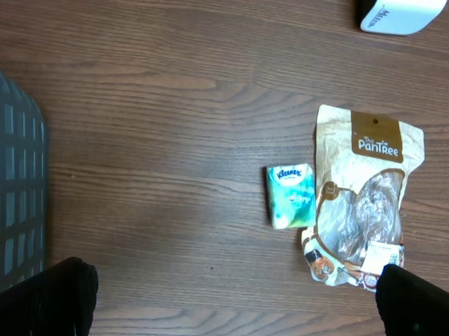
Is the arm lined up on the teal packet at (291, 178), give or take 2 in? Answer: no
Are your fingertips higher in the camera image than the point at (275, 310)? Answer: yes
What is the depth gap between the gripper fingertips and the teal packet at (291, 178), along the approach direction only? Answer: 0.25 m
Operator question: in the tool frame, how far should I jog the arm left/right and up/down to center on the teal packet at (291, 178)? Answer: right 0.07 m; down 0.10 m
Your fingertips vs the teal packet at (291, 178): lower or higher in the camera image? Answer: lower
